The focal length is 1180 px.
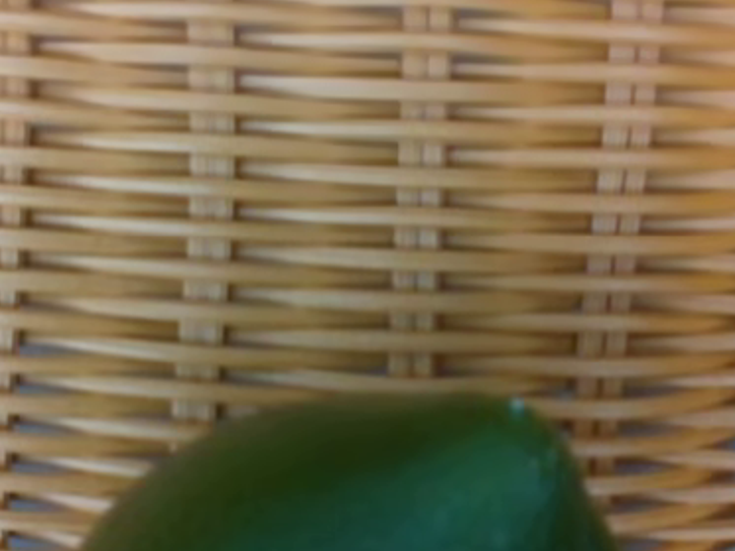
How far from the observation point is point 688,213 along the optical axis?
0.612ft

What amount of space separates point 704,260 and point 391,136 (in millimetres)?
52

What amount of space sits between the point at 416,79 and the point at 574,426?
5.9 centimetres

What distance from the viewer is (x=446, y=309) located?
0.184 meters

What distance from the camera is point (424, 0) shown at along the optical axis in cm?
17.7

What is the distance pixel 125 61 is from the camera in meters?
0.174

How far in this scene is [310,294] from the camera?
7.16 inches

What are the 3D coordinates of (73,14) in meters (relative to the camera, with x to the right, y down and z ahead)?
(-0.043, -0.038, 0.173)

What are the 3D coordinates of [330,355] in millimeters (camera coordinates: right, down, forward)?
(-6, 12, 183)

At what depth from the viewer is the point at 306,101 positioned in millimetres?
178

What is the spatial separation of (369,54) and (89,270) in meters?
0.053

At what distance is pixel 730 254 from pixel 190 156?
8.4 cm

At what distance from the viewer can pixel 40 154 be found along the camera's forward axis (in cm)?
17.4

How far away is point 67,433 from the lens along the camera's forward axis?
0.593 feet

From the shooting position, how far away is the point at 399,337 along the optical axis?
18.4 cm

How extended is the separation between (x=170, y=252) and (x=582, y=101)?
6.6cm

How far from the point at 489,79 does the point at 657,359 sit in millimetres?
51

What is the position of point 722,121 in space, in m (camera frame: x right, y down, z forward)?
(0.053, -0.023, 0.185)
